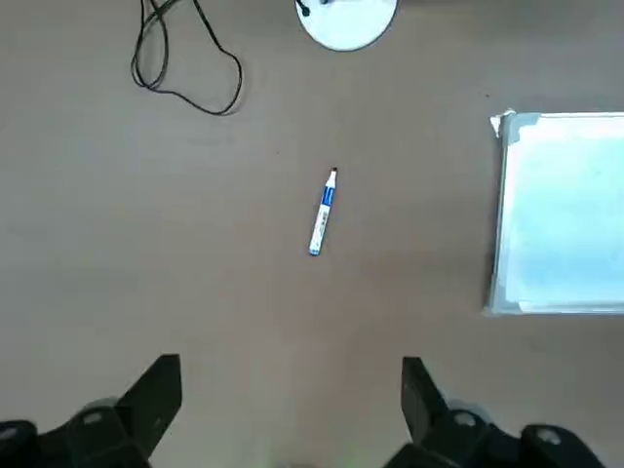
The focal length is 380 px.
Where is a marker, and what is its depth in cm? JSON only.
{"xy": [330, 185], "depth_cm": 56.2}
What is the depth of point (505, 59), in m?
0.522
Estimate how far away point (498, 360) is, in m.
0.603
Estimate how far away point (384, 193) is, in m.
0.565
